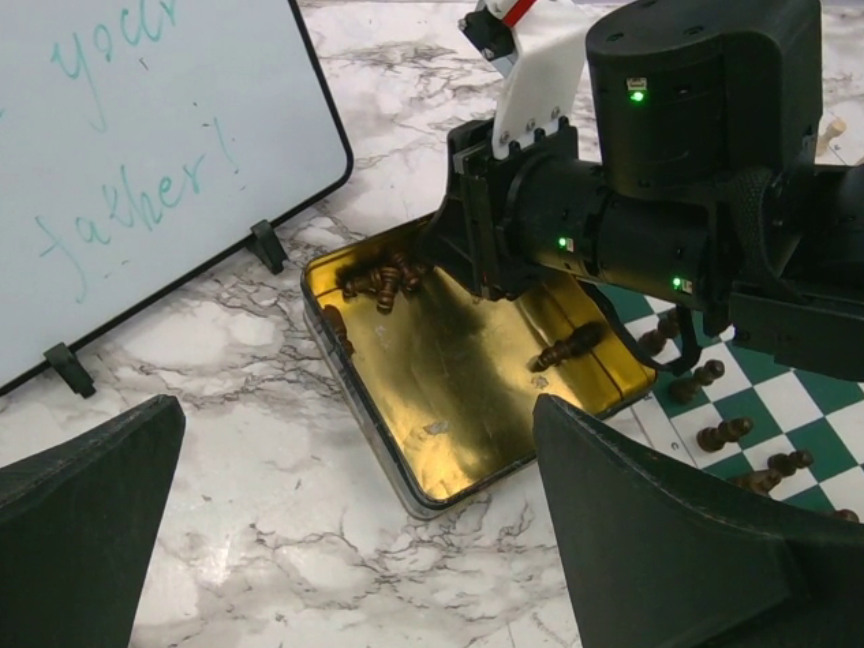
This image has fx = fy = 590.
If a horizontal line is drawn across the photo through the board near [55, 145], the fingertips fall below it.
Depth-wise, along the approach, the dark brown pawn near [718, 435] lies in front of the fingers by 4.4 in.
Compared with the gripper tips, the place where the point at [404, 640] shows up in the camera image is lower.
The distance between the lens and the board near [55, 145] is 12.9 in.
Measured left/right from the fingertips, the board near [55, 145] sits 6.9 in left.
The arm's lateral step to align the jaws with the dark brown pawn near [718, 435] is 8.9 in right.
